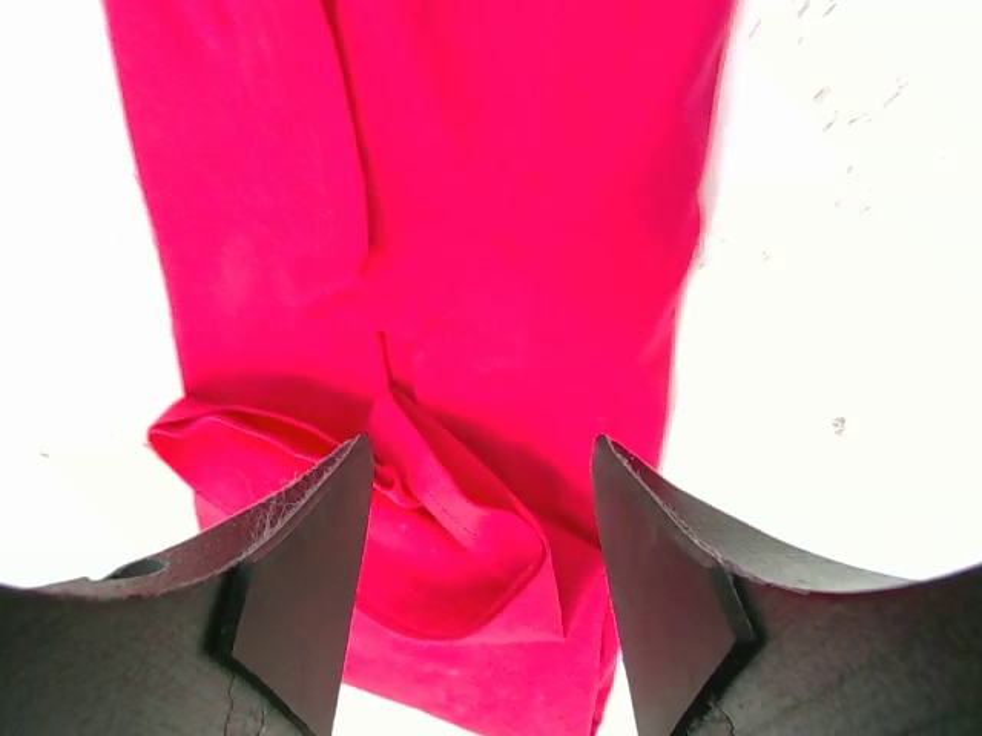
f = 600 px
**By how much should the gripper move forward to bring its tips level with the red cloth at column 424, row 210, in millimeters?**
112

**Does the red cloth lie on the left-hand or right-hand side of the gripper?**
left

